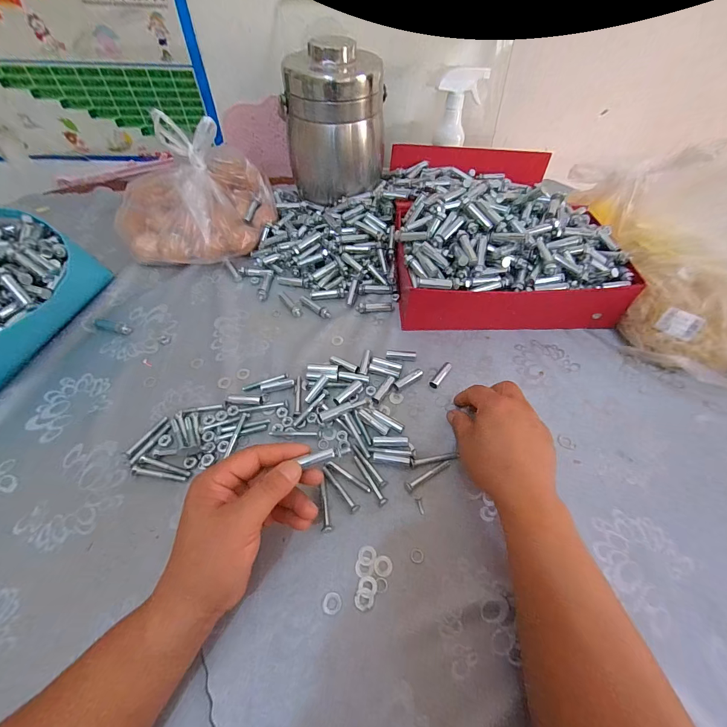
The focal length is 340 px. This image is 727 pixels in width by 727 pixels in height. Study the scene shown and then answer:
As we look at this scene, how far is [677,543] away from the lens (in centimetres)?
31.9

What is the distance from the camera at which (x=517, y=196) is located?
465mm

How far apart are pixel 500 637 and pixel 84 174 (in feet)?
3.32

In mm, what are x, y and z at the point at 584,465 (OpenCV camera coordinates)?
(236, 110, 360)

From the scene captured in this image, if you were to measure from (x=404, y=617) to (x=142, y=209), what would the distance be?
2.065 ft

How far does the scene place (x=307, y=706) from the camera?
252 millimetres

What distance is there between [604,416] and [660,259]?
21.2cm

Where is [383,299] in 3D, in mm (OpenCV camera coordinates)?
(30, -95, 503)

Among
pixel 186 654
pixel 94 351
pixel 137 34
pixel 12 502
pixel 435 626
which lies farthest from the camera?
pixel 137 34

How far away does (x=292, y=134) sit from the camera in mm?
532

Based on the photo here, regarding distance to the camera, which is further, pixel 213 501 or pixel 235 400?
pixel 235 400

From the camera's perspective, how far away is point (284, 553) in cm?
30.8

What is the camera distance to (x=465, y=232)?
43.0cm

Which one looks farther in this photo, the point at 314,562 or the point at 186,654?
the point at 314,562

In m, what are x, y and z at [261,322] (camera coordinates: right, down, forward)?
(-0.144, -0.057, 0.473)

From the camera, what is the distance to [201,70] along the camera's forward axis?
23.09 inches

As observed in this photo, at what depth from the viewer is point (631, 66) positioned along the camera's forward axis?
0.63m

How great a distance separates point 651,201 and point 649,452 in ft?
1.15

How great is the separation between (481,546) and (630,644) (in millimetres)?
115

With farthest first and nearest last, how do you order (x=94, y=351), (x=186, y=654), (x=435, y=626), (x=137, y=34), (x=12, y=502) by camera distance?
(x=137, y=34) → (x=94, y=351) → (x=12, y=502) → (x=435, y=626) → (x=186, y=654)

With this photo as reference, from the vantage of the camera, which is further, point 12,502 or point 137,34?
point 137,34

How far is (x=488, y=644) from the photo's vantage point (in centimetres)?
27.4

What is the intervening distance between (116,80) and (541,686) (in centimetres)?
96.5
